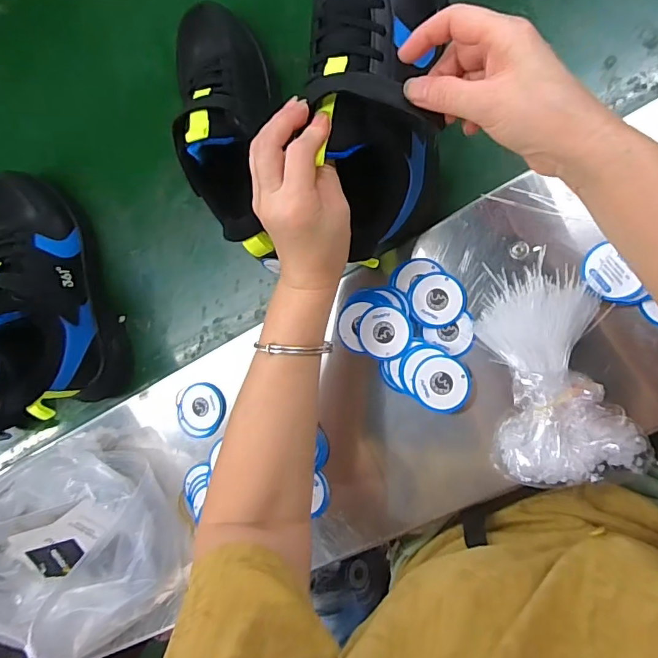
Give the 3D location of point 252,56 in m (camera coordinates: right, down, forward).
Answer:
(-0.079, -0.284, 0.485)

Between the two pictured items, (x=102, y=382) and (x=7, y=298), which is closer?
(x=7, y=298)

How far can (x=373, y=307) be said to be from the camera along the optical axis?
1.444ft

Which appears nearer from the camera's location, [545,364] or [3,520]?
[545,364]

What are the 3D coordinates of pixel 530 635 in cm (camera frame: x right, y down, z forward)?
(11.0, 16.4, 26.9)

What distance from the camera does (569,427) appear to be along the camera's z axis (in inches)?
14.66

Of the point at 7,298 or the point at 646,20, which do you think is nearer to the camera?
the point at 646,20

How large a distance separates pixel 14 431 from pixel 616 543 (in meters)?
0.660

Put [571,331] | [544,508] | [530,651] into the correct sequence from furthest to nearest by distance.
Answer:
1. [544,508]
2. [571,331]
3. [530,651]

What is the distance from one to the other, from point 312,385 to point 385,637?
0.588 feet

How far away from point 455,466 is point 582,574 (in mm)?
290

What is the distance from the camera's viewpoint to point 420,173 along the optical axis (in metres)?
0.396

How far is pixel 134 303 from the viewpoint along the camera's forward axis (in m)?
0.584

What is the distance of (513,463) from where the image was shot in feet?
1.292

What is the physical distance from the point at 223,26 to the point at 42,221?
30.2 cm

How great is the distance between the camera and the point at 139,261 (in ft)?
1.888

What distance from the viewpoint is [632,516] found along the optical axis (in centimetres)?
42.6

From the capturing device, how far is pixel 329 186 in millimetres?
346

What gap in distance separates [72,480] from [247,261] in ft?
0.913

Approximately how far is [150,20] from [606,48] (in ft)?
1.597

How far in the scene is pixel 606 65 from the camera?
0.404m

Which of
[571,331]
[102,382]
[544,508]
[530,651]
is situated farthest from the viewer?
[102,382]

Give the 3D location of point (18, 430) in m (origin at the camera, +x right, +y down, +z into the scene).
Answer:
(-0.388, 0.124, 0.640)
